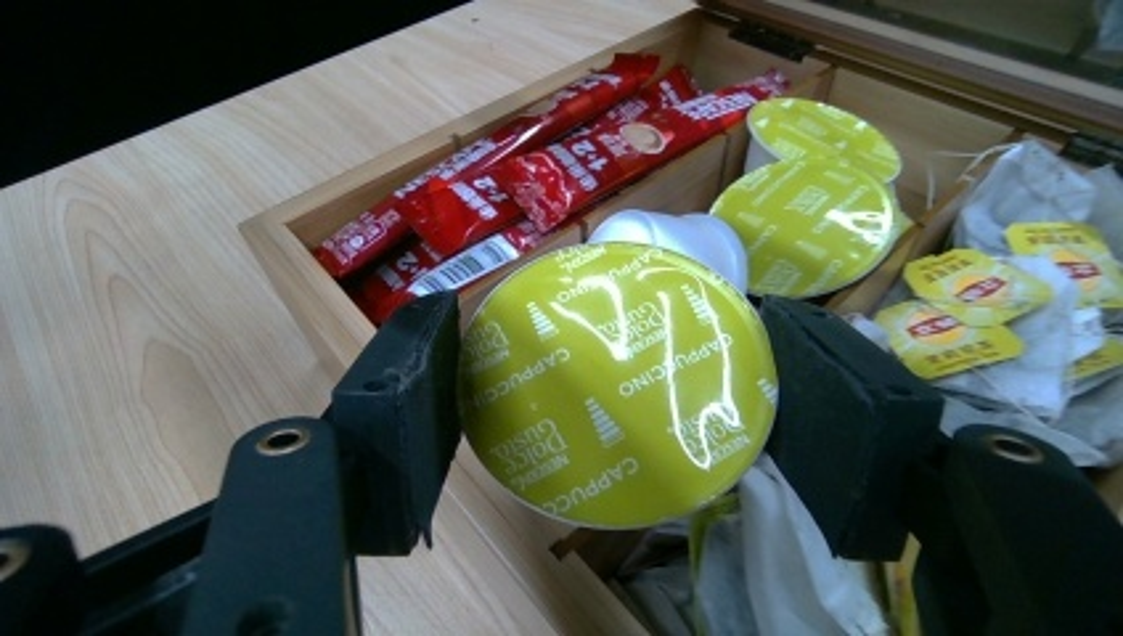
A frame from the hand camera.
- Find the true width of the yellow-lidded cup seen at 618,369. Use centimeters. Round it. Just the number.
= 5
